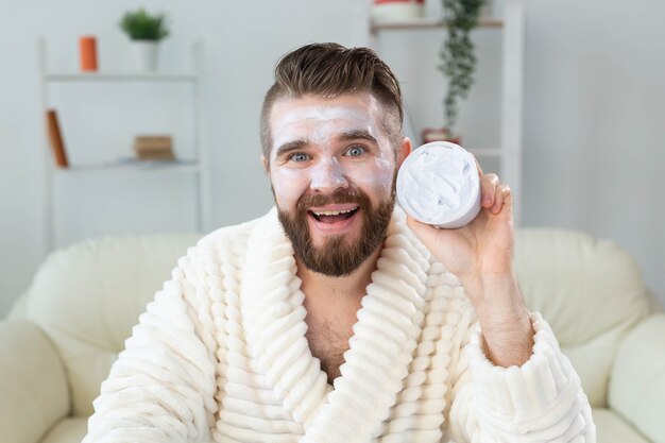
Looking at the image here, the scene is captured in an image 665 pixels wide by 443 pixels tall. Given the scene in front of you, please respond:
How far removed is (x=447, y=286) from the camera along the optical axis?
1.77m

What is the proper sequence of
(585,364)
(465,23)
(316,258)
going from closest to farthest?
1. (316,258)
2. (585,364)
3. (465,23)

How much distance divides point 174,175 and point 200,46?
1.76 ft

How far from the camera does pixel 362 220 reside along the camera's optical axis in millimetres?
1636

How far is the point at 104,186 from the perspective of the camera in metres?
3.71

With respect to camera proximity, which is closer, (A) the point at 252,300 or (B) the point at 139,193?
(A) the point at 252,300

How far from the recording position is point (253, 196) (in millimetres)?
3756

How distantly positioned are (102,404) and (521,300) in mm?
723

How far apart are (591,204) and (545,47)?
65cm

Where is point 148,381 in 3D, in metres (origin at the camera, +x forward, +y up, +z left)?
(1.63, -0.28, 0.32)

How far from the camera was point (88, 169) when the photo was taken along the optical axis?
338cm

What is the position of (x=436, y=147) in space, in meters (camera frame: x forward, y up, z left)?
(1.43, 0.11, -0.16)

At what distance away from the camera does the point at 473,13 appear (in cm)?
326

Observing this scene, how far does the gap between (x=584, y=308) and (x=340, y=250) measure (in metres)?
1.08

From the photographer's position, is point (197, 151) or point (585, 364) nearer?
point (585, 364)

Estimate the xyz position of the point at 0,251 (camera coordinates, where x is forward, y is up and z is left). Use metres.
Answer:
(3.69, -0.12, 1.31)

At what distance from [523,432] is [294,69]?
73cm

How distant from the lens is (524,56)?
361 cm

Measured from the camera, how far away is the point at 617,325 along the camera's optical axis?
2.48 metres

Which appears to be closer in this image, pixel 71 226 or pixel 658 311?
pixel 658 311

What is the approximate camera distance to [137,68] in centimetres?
343

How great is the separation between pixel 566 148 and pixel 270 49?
1.23 metres

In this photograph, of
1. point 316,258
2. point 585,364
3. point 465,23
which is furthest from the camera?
point 465,23
